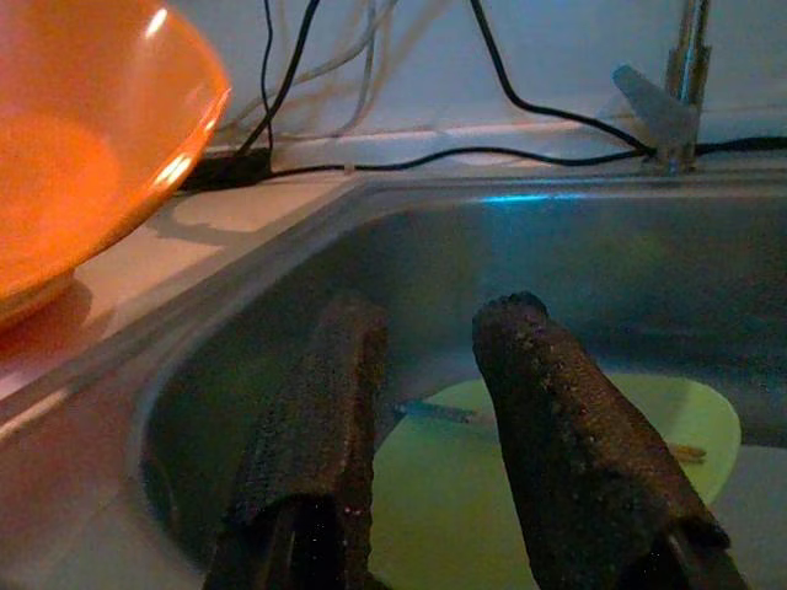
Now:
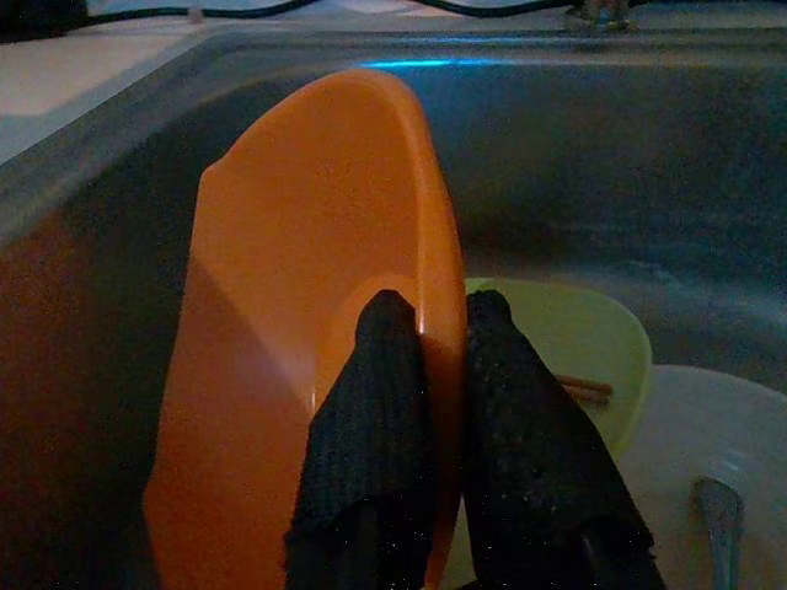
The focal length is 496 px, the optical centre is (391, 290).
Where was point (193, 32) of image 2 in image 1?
[347, 180]
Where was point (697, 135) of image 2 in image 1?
[768, 251]
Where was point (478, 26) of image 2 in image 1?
[569, 172]
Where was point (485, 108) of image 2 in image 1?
[576, 231]
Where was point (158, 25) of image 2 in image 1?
[321, 176]
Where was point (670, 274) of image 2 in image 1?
[763, 378]
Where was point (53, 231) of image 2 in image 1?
[271, 301]
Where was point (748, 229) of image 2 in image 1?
out of view
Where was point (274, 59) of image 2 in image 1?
[410, 197]
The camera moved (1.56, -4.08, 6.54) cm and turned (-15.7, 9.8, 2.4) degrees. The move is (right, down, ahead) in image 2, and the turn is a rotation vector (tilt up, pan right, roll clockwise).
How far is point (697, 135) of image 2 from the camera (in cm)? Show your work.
Same point in image 1: (768, 251)
Lens distortion: small
Without the rotation = (768, 251) rotated by (15.7, -9.8, -2.4) degrees = (662, 106)
Shift in x = 662 - 697 = -35 px
Pixels from centre = 662 - 391 = 271 px
Depth = (focal length * move right - pixels from centre * move ahead) / shift = (496 * 1.56 - 271 * 6.54) / (-35) = (773.76 - 1772.34) / (-35) = -998.58 / (-35) = 28.5 cm
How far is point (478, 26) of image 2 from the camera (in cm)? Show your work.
Same point in image 1: (569, 172)
Lens distortion: small
Without the rotation = (569, 172) rotated by (15.7, -9.8, -2.4) degrees = (483, 17)
Shift in y = 17 - 26 = -9 px, too small to triangulate
Estimated depth ~ 32.8 cm
